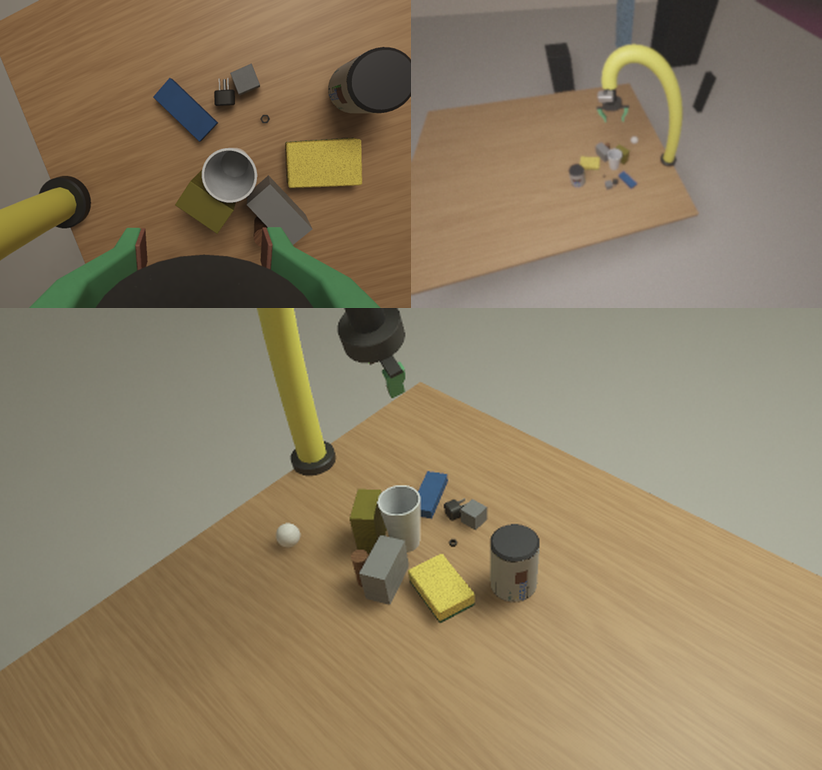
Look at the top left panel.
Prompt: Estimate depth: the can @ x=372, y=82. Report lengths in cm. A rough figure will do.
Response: 36 centimetres.

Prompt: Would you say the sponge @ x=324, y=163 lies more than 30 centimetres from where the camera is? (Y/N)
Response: Y.

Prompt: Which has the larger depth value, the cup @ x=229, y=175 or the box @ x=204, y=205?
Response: The cup.

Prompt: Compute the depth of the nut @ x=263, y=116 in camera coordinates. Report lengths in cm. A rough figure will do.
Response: 49 centimetres.

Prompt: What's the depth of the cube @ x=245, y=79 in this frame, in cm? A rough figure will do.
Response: 46 centimetres.

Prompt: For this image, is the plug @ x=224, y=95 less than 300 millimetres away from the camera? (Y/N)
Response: N.

